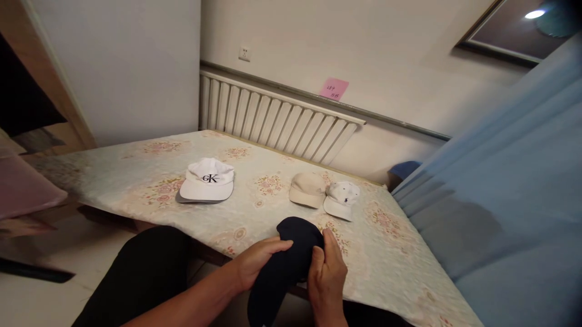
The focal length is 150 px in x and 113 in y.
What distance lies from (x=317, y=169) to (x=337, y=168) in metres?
0.259

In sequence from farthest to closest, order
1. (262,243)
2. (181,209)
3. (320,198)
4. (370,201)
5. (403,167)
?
(403,167) → (370,201) → (320,198) → (181,209) → (262,243)

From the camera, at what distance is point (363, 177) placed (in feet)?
4.013

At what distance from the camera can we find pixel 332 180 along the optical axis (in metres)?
0.970

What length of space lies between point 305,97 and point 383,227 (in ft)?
3.497

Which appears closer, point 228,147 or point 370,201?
point 370,201

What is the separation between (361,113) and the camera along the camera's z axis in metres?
0.937

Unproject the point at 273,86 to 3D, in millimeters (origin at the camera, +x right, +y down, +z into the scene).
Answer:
(-109, -685, 971)

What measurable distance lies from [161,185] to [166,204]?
115 millimetres

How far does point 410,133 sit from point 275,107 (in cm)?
94.0

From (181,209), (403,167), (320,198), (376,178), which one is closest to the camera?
(181,209)

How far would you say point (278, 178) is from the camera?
0.800m

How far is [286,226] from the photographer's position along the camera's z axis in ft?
1.145

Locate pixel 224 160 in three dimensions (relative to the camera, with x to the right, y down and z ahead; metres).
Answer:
(-0.368, -0.029, 0.823)

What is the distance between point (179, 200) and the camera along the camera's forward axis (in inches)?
19.41

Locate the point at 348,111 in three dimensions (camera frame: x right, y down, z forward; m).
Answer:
(0.378, -0.453, 0.948)

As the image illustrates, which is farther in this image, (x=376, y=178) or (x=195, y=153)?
(x=376, y=178)

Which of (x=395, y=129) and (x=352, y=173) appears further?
(x=352, y=173)

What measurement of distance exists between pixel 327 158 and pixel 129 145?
1.184 m

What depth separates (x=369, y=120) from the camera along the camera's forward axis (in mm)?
970

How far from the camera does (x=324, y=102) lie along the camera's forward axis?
0.947 metres

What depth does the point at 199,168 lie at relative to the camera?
1.770ft

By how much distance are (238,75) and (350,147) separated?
1.022 m
